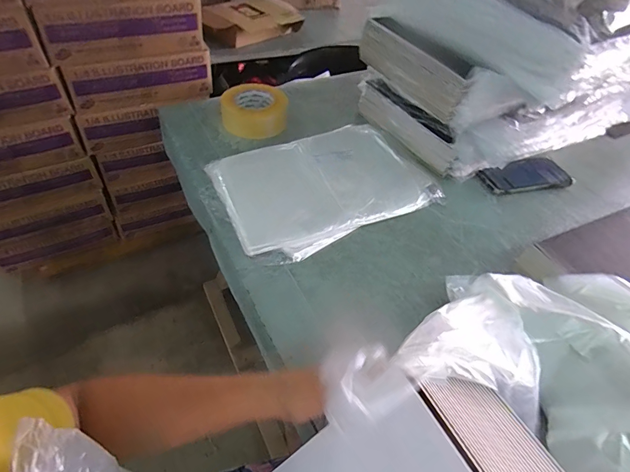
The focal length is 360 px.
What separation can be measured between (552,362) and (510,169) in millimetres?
473

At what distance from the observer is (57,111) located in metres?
1.044

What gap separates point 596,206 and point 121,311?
5.320 feet

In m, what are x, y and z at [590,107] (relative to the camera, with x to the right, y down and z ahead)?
(0.475, -0.224, 0.683)

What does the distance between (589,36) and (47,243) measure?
162.3cm

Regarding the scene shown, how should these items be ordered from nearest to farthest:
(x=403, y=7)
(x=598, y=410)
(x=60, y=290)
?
(x=598, y=410) < (x=403, y=7) < (x=60, y=290)

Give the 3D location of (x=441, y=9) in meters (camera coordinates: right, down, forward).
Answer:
(0.220, -0.400, 0.666)

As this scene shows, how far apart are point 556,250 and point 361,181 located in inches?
11.62

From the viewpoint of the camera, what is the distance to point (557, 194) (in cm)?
71.9

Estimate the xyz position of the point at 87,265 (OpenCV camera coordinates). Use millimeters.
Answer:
(-973, 125, 1468)

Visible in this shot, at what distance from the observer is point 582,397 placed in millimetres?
379

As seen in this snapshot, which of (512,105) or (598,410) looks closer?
(598,410)

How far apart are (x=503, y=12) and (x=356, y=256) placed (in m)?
0.434

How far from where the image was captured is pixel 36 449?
0.495 feet

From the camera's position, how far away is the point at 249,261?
515 mm

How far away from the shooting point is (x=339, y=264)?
0.540m

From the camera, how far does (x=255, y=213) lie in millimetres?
569

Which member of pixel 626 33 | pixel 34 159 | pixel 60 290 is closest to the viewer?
pixel 626 33

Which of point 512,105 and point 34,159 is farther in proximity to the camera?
point 34,159

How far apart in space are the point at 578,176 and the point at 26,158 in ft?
4.852

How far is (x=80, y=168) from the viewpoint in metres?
1.162

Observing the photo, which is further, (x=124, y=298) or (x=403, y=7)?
(x=124, y=298)

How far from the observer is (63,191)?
1198mm
